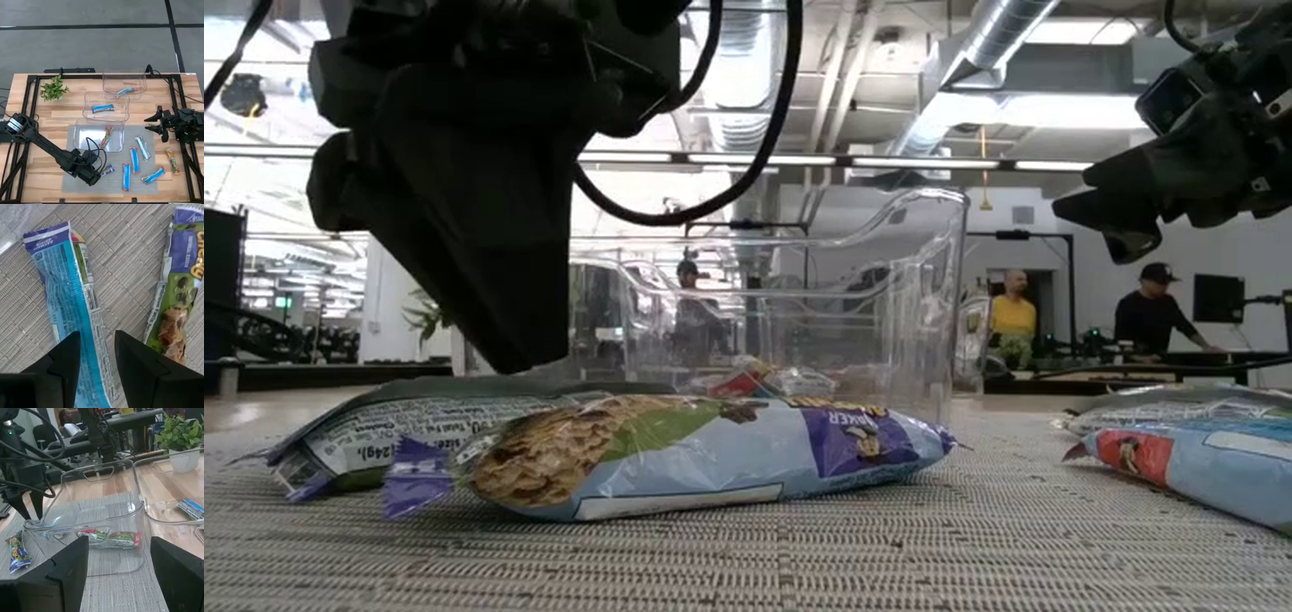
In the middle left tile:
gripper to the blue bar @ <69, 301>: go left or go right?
left
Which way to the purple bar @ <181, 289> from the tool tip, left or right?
right
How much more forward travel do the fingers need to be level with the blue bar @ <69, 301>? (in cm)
1.6 centimetres
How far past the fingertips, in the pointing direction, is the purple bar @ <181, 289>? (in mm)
31 millimetres
